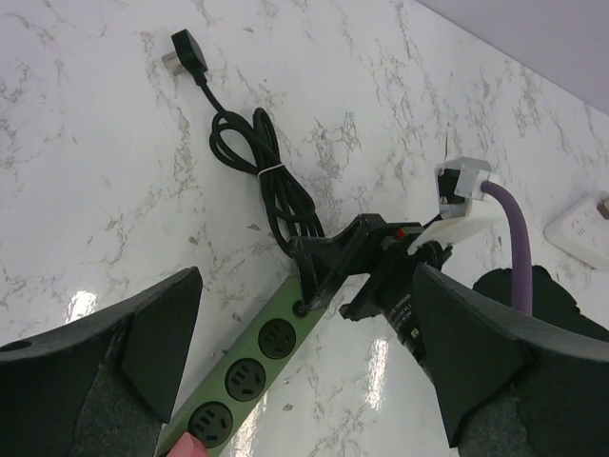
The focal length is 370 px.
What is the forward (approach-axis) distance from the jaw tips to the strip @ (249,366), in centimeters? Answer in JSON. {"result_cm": 3.8}
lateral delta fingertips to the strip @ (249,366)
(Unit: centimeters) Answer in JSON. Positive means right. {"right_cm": -5.2}
